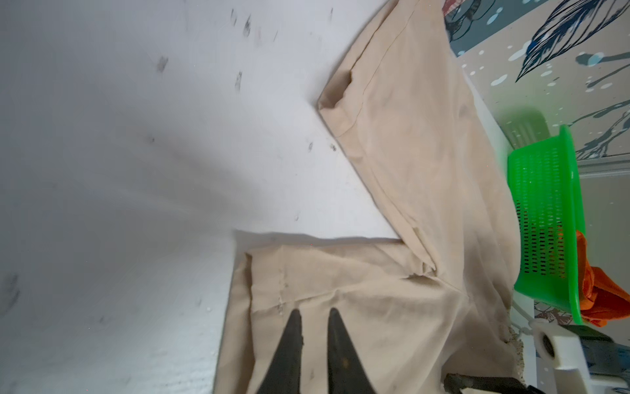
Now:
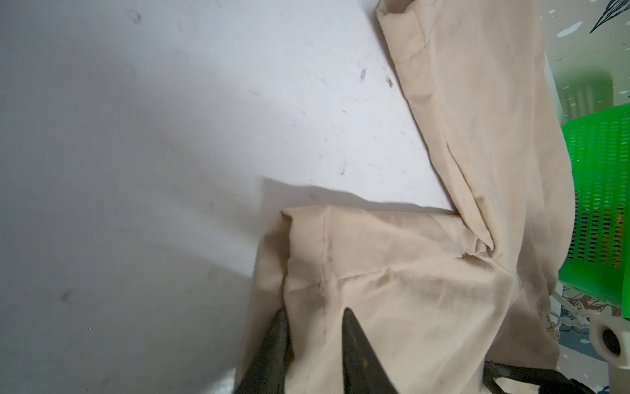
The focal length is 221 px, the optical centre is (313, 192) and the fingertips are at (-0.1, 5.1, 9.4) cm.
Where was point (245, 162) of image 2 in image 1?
[221, 221]
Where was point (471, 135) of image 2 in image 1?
[407, 178]
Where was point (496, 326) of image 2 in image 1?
[445, 336]
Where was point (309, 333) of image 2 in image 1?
[269, 345]
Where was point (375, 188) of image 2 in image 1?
[326, 228]
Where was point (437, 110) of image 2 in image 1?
[369, 167]
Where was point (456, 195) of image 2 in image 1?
[397, 227]
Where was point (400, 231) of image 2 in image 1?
[345, 260]
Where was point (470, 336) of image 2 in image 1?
[420, 346]
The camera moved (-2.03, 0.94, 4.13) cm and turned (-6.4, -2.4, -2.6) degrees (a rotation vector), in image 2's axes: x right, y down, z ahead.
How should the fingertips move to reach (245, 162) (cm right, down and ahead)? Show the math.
In image 1: (221, 221)
Lens distortion: small, but non-square pixels can throw off triangulation
Depth by eye ≈ 8.6 cm
Right of the camera = (x - centre x) · depth / focal length = (245 - 313) · 8.6 / 221 = -2.6 cm
Down from the camera = (y - centre y) · depth / focal length = (162 - 192) · 8.6 / 221 = -1.2 cm
Offset = (right, down, depth) - fingertips = (-2.6, -1.2, 8.6) - (-0.1, 5.1, 9.4) = (-2.5, -6.3, -0.8) cm
Between the fingers? no
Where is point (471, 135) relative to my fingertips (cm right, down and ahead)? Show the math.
In image 1: (407, 178)
Lens distortion: small
Without the rotation = (407, 178) rotated by (6.4, 2.4, 2.6) degrees = (421, 157)
Parallax in x = 421 - 471 = -50 px
Pixels from centre = 421 - 313 = 108 px
Depth = (focal length · move right - pixels from centre · move ahead) / parallax = (221 · (-2.03) - 108 · 4.13) / (-50) = (-448.63 - 446.04) / (-50) = -894.67 / (-50) = 17.9 cm
Right of the camera ≈ 12.8 cm
Down from the camera ≈ -4.3 cm
Offset = (right, down, depth) - fingertips = (12.8, -4.3, 17.9) - (-0.1, 5.1, 9.4) = (12.9, -9.4, 8.5) cm
Between the fingers? no
